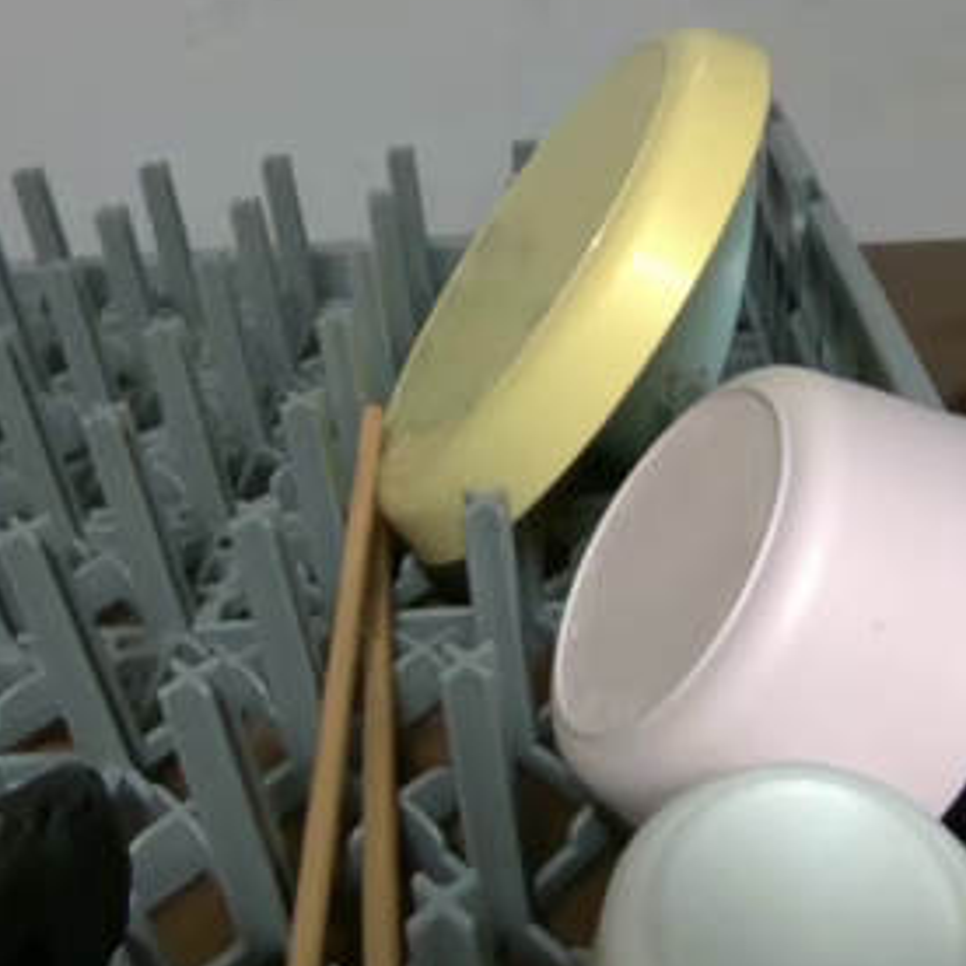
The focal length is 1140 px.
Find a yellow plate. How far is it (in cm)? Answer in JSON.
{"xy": [600, 239], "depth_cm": 27.0}
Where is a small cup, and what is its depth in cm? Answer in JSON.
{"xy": [799, 939], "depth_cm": 15.4}
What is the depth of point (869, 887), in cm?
16.0
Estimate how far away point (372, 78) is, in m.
0.566
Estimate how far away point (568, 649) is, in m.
0.262
